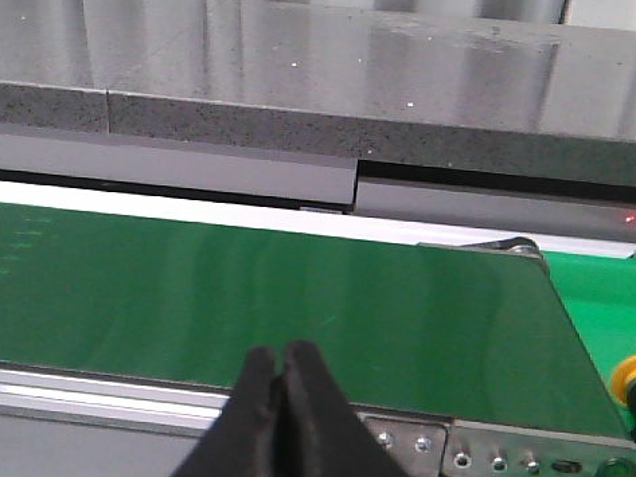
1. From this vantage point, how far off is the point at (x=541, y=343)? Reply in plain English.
That's 33.5cm.
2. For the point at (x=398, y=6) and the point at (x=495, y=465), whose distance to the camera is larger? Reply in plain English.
The point at (x=398, y=6) lies farther out.
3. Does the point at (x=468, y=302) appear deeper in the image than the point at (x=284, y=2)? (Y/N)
N
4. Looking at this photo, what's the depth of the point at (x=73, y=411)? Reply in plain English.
28.5cm.
